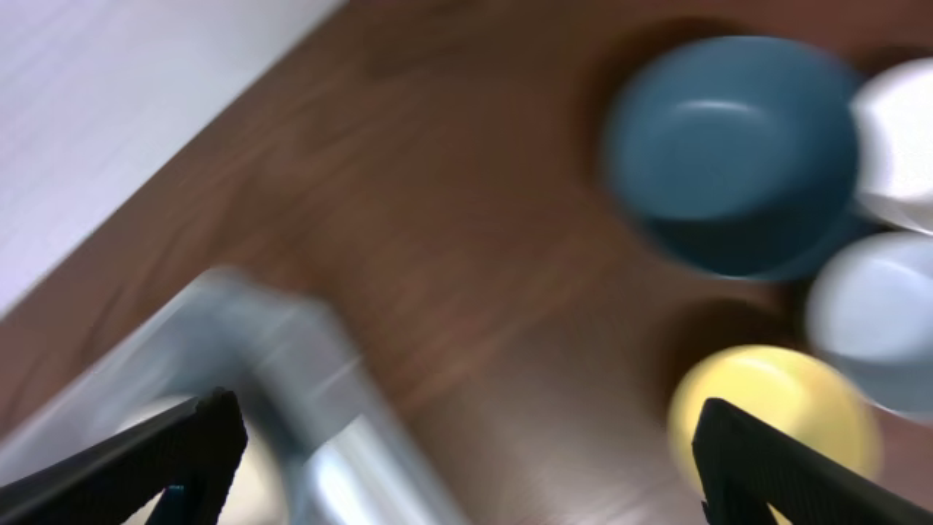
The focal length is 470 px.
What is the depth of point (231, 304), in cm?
45.3
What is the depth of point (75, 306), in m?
0.486
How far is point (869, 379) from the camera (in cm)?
34.7
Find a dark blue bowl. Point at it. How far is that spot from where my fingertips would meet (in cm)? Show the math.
Where the fingertips would meet: at (461, 434), depth: about 9.5 cm
Dark blue bowl: at (731, 145), depth: about 37.5 cm
Forward = object depth - fingertip depth = 37.5 - 9.5 = 28.0 cm
Right of the fingertips: about 21.5 cm
Down from the fingertips: about -12.7 cm
Total distance = sqrt(forward^2 + right^2 + down^2) = sqrt(28.0^2 + 21.5^2 + (-12.7)^2) = 37.5 cm
